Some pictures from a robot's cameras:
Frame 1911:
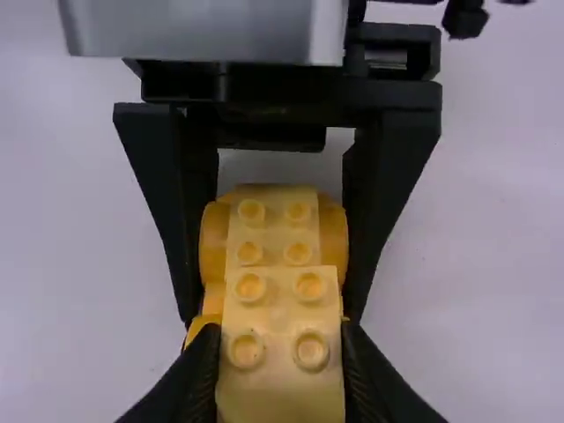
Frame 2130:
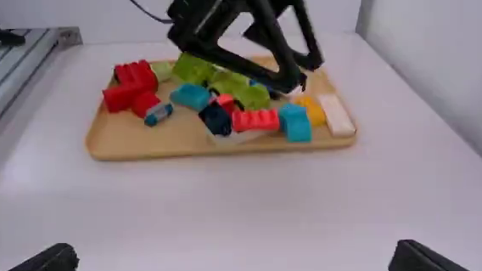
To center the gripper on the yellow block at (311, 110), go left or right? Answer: right
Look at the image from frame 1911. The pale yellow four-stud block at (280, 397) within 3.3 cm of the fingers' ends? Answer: yes
